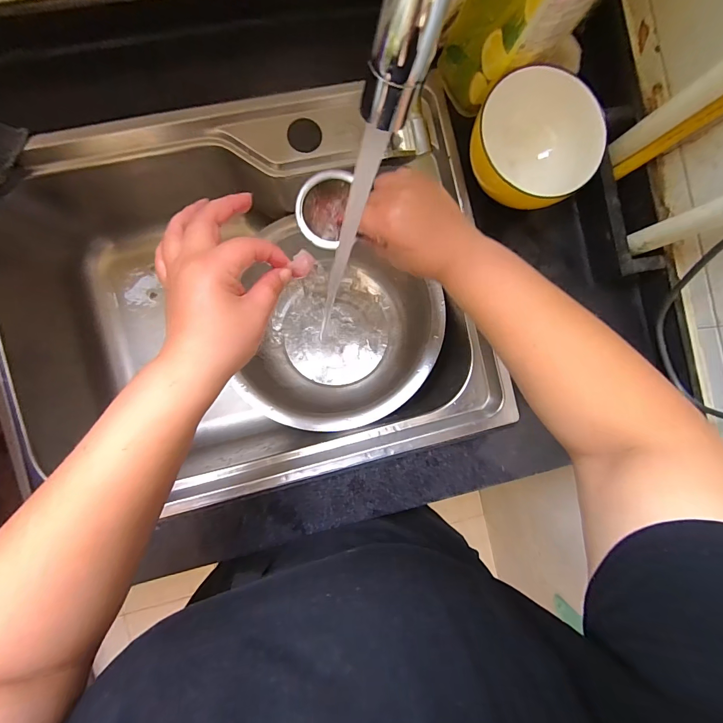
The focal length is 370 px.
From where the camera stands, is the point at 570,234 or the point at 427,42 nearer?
the point at 427,42

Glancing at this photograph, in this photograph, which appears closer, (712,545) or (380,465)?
(712,545)

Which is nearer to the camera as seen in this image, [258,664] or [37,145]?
[258,664]

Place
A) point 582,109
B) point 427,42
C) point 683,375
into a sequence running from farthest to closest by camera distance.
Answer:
1. point 683,375
2. point 582,109
3. point 427,42

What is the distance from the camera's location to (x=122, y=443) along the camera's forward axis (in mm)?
222

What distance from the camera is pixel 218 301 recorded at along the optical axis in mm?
238

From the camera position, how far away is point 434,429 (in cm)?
43.9

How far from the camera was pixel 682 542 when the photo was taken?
200mm

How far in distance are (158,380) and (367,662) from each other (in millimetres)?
201

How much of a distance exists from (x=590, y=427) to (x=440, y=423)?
0.630ft

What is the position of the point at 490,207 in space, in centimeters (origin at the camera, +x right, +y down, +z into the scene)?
(15.7, -18.7, 44.7)

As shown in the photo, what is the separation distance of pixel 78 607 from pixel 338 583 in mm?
150

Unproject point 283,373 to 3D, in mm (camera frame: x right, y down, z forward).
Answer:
(-118, 18, 559)

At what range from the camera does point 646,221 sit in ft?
1.397

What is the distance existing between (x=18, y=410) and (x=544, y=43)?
65.9 centimetres

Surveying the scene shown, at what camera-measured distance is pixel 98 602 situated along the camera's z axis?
22.3cm

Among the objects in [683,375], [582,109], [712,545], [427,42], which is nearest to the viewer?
[427,42]

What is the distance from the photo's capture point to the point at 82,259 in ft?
1.717

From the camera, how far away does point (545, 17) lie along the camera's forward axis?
31.4 cm

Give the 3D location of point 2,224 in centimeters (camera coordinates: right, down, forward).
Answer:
(-40.4, -15.4, 41.5)

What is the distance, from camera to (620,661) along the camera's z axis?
183mm

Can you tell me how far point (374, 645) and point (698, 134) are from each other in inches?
21.21

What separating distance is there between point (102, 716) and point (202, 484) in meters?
0.232
